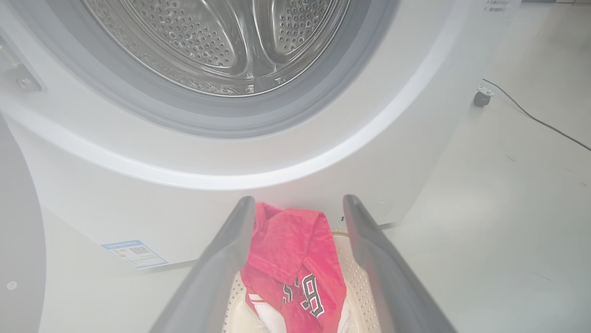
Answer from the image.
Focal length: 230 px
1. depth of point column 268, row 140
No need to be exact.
0.30 metres
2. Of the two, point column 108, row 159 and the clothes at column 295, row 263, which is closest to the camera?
Point column 108, row 159
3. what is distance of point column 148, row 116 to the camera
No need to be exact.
0.25 metres
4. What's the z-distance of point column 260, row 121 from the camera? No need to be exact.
0.28 metres
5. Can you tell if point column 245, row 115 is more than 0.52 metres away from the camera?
No
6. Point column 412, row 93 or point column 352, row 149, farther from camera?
Point column 352, row 149
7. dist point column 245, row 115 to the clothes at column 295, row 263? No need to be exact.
0.22 metres
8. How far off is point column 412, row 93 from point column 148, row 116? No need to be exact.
0.30 metres
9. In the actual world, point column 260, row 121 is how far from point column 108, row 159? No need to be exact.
0.19 metres
